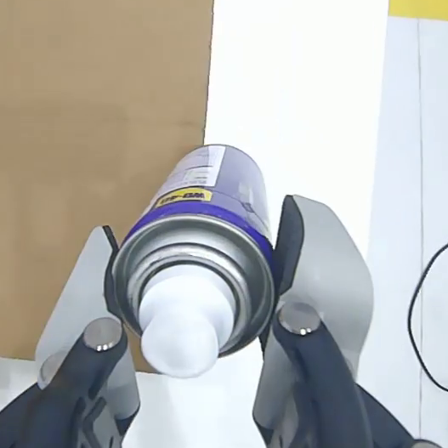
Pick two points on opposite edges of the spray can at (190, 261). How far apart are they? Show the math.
Real size: about 4.0 cm
Endpoints: (113, 270), (271, 253)
Apparent size = sqrt((271 - 113)^2 + (270 - 253)^2) = 159 px
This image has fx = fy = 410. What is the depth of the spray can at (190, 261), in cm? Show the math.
Depth = focal length * real size / apparent size = 410 * 4.0 / 159 = 10.3 cm
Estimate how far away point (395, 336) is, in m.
1.041
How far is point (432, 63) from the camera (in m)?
1.091
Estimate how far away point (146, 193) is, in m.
0.220
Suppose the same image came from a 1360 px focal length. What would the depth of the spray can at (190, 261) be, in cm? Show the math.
Depth = focal length * real size / apparent size = 1360 * 4.0 / 159 = 34.2 cm
